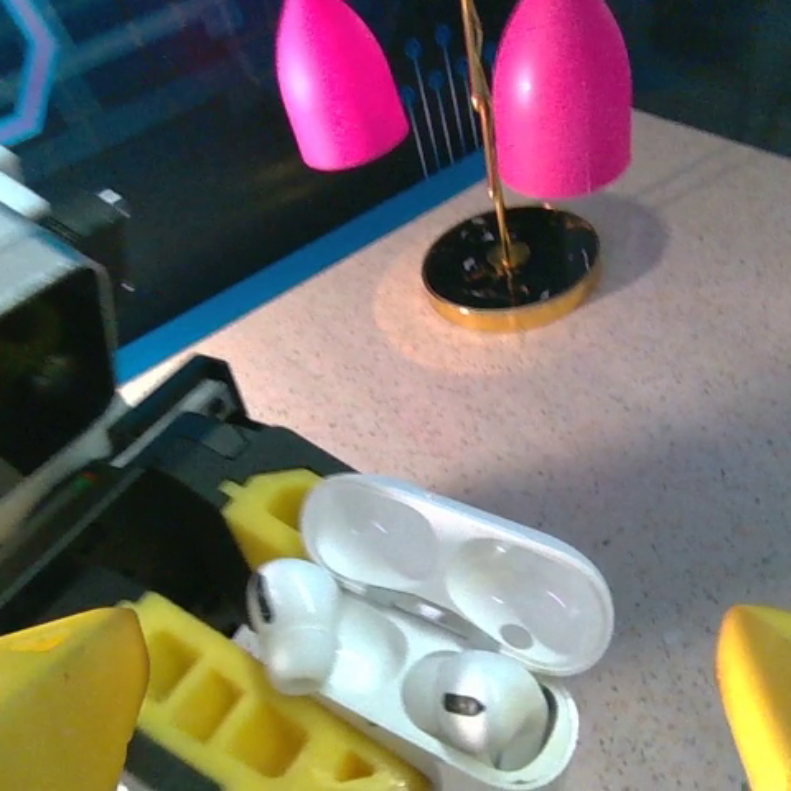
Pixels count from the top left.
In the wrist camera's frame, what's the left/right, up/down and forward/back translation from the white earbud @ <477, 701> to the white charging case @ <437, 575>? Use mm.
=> Left: 5 mm, up: 14 mm and forward: 19 mm
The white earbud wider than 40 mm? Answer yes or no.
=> No
